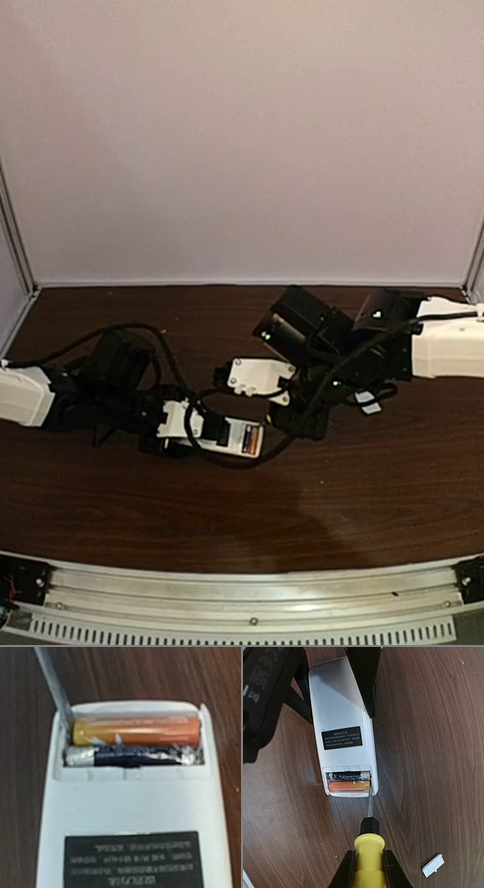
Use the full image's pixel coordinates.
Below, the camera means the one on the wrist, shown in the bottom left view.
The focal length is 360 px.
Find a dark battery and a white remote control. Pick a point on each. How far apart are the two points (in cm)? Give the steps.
Dark battery: at (132, 757), depth ≈ 11.3 cm
White remote control: at (131, 850), depth ≈ 9.3 cm
Difference in the image plane ≈ 2.4 cm
Depth difference = 11.3 - 9.3 = 2.0 cm
Distance = sqrt(difference in the image plane^2 + depth difference^2) = sqrt(2.4^2 + 2.0^2) = 3.1 cm
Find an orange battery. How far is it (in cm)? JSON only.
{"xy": [136, 726], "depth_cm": 11.9}
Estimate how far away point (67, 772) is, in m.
0.108
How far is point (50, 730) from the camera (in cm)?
24.3
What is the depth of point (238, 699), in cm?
17.9
